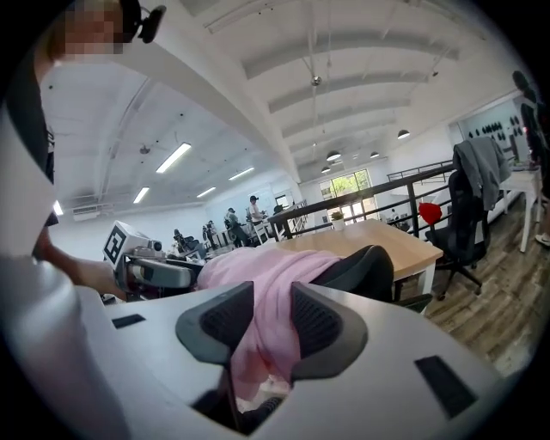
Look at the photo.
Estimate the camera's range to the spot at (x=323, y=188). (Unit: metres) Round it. Close to 6.46 metres.
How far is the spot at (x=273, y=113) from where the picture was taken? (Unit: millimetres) I'd say 3107 millimetres.
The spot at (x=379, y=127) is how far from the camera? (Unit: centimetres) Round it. About 431 centimetres.
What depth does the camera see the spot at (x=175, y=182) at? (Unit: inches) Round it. Its depth is about 200 inches.
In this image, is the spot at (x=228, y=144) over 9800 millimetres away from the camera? no
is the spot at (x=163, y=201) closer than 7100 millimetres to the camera yes
